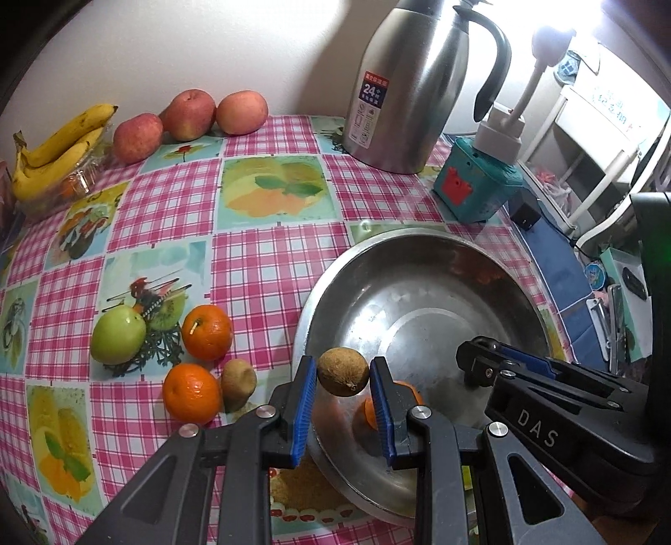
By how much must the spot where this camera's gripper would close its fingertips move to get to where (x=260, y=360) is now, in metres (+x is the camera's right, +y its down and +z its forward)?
(-0.056, 0.011, 0.040)

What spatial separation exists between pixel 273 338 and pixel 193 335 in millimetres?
59

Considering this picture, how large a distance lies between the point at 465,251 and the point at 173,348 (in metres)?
0.260

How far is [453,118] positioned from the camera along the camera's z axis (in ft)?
1.295

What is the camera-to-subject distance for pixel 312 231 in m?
0.230

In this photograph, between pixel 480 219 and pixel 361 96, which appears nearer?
pixel 361 96

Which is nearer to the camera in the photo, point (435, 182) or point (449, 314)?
point (449, 314)

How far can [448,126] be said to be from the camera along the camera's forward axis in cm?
41.3

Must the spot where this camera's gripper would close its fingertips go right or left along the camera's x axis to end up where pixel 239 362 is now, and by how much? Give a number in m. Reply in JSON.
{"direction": "left", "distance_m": 0.062}

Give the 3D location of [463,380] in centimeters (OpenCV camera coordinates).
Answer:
(10.4, 7.2, 19.0)

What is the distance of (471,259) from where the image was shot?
0.718 ft

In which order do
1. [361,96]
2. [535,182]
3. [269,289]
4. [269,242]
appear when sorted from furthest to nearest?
1. [535,182]
2. [361,96]
3. [269,242]
4. [269,289]

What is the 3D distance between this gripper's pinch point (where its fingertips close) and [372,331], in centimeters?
7.0

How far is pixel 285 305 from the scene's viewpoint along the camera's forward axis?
7.58 inches

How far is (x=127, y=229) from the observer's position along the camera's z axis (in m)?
0.192

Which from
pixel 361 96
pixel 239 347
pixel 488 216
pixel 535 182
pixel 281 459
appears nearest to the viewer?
pixel 281 459

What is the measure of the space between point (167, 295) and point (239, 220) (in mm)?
95

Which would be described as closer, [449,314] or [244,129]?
[449,314]

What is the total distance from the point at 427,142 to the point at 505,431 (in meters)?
0.321

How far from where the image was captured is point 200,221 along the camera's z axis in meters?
0.212

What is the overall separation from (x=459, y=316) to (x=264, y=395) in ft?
0.580

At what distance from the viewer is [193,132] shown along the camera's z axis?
0.261 metres

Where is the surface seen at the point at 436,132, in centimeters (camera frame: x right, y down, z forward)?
(12.2, -20.6, 26.1)

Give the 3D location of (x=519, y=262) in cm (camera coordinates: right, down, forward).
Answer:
(23.5, -4.3, 27.7)

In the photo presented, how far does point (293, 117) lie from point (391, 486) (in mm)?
469

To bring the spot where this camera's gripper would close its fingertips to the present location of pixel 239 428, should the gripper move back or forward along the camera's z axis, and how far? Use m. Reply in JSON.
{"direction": "back", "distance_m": 0.063}

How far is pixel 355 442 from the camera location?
0.501 ft
